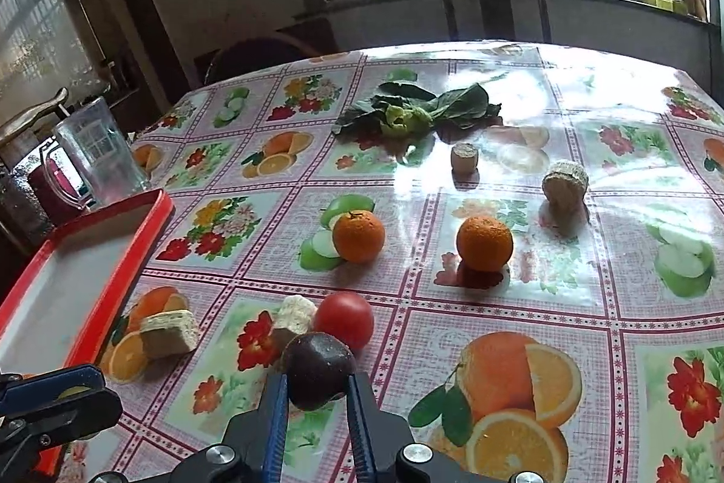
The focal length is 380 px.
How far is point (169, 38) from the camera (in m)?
1.46
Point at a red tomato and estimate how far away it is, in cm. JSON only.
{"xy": [345, 319], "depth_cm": 18.4}
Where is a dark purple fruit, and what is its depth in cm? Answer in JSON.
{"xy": [319, 370], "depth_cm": 12.0}
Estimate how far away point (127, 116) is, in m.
1.37
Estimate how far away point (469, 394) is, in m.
0.16
